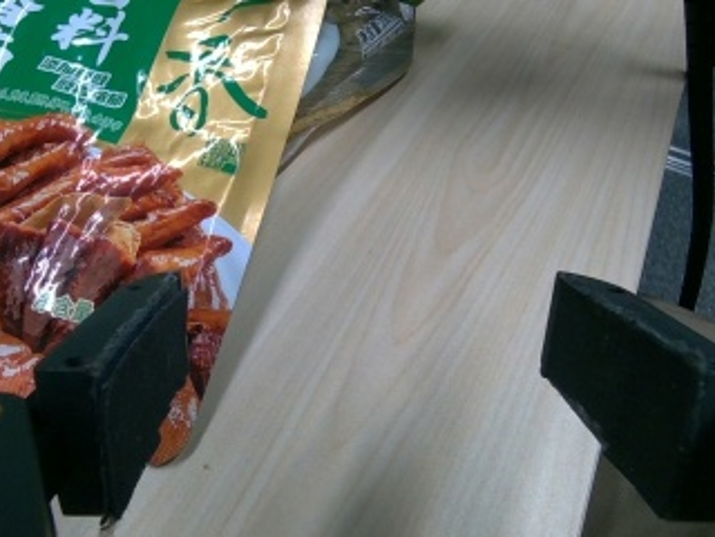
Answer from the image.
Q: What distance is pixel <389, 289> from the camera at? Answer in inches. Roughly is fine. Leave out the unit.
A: 7
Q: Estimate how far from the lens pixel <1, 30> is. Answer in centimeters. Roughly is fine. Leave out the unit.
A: 18
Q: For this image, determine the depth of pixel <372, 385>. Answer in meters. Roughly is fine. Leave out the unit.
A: 0.15
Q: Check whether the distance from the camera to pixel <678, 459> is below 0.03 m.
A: No.
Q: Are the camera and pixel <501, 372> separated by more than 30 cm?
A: No.
